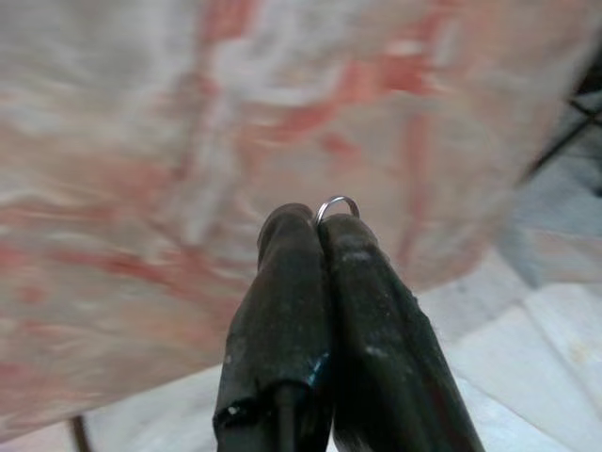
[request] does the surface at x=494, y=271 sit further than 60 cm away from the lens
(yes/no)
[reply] Yes.
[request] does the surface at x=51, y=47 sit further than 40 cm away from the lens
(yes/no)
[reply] No.
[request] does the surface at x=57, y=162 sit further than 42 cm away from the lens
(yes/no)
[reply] No.
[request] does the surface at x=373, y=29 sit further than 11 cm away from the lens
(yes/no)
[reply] Yes.
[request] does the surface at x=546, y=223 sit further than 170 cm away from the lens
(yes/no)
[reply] No.
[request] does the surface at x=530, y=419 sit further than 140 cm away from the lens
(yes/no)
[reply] No.
